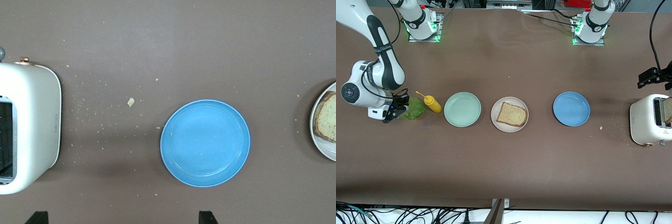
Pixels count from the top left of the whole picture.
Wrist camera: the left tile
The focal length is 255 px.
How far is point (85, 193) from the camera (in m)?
0.60
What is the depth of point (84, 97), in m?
0.56
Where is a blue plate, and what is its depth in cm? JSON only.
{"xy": [205, 142], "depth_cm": 57.5}
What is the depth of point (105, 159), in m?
0.58
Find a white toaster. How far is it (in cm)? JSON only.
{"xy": [33, 117], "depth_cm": 42.1}
